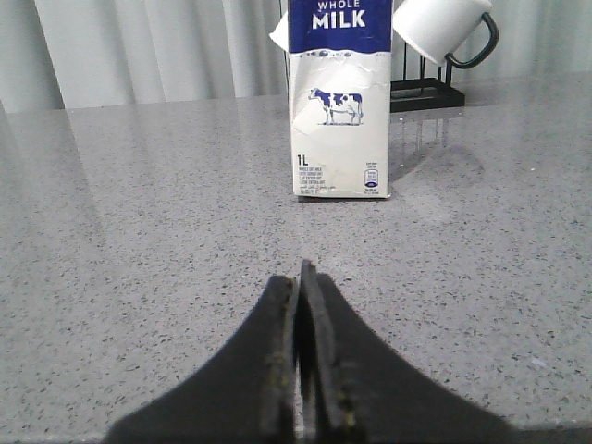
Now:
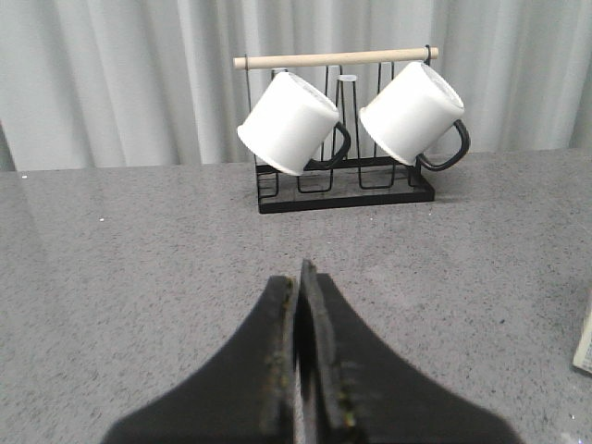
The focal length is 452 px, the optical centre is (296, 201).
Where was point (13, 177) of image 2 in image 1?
[62, 115]
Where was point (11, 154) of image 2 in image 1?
[60, 92]
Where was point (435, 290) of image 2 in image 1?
[465, 156]
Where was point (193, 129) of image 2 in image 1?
[227, 63]
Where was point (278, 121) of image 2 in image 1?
hidden
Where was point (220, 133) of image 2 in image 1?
[253, 65]
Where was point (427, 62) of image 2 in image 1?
out of view
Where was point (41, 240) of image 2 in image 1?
[90, 145]
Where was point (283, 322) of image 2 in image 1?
on the gripper
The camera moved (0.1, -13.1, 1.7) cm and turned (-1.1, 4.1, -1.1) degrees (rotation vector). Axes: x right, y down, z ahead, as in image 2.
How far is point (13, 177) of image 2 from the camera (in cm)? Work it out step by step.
Match in image 1: (62, 115)
Lens distortion: small
With the camera's turn undone = (62, 115) rotated by (1.1, -4.1, 1.1) degrees = (20, 97)
Disparity in y = 97 - 177 = -80 px
Pixels from centre = 97 - 201 = -104 px
Depth = (focal length * move down - pixels from centre * move ahead) / disparity = (452 * (-13.1) - (-104) * 1.7) / (-80) = (-5921.2 - (-176.8)) / (-80) = -5744.4 / (-80) = 71.8 cm
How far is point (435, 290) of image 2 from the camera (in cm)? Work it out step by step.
Match in image 1: (465, 156)
Lens distortion: small
With the camera's turn undone = (465, 156) rotated by (1.1, -4.1, 1.1) degrees = (430, 151)
Disparity in y = 151 - 290 = -139 px
Pixels from centre = 151 - 201 = -50 px
Depth = (focal length * move down - pixels from centre * move ahead) / disparity = (452 * (-13.1) - (-50) * 1.7) / (-139) = (-5921.2 - (-85)) / (-139) = -5836.2 / (-139) = 42.0 cm
